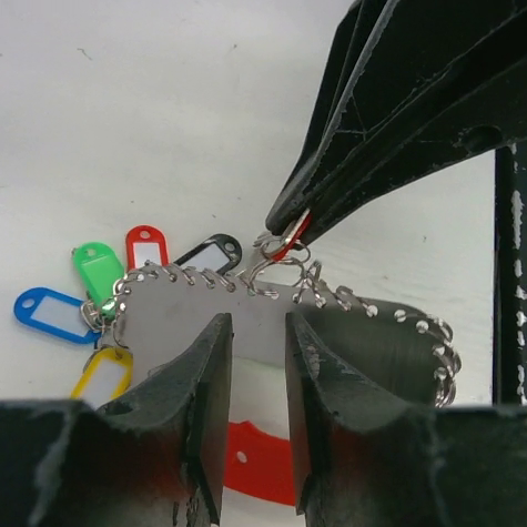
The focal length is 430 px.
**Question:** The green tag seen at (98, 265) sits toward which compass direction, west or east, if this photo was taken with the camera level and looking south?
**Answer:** east

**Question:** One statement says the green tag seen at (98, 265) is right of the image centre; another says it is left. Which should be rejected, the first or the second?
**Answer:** the first

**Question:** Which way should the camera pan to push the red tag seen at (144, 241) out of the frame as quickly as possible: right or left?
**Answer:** right

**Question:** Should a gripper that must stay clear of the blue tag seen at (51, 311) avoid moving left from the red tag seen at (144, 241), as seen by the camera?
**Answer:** yes

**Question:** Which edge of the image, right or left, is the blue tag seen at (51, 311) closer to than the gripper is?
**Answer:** left

